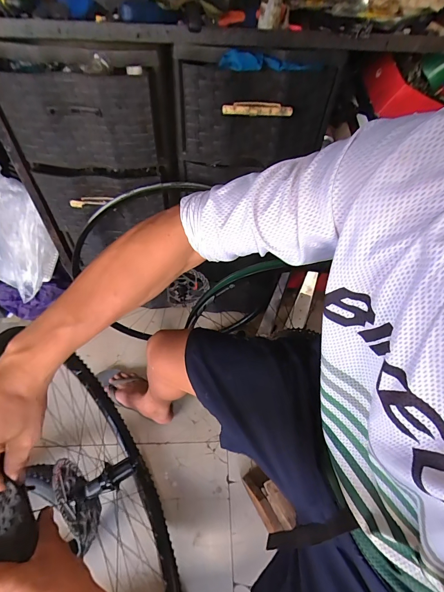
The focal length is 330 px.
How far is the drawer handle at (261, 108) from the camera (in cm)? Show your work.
Edges: (221, 108), (293, 110)
Physical size ≈ 14.5 cm
Size in pixels = √((293 - 221)² + (110 - 108)²) = 72 px
Depth = focal length × physical size / size in pixels = 330 × 14.5 / 72 = 66.5 cm
